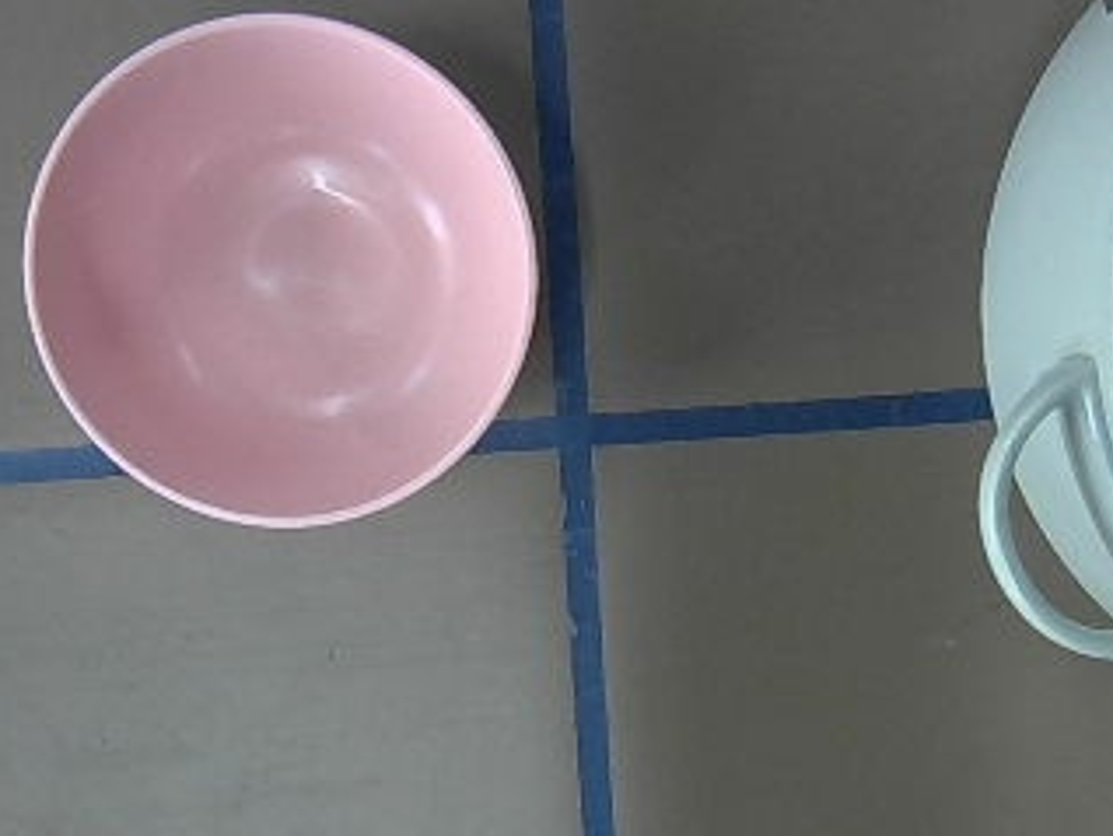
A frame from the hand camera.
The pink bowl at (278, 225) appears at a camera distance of 46.8 cm.
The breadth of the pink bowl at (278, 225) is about 13.3 cm.
